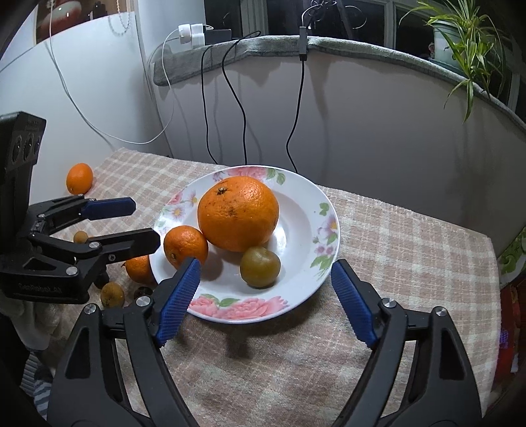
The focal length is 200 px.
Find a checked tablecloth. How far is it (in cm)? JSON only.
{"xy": [394, 250], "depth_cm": 18.0}
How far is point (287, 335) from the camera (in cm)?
13.6
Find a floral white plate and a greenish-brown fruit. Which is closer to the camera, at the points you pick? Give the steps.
Floral white plate: pixel (306, 210), depth ≈ 20.1 cm
Greenish-brown fruit: pixel (260, 267), depth ≈ 14.9 cm
Comparison: 14.9 < 20.1
Answer: greenish-brown fruit
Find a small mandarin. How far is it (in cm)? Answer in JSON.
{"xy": [186, 246], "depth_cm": 14.6}
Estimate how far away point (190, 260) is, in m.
0.108
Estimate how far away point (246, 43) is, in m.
0.291
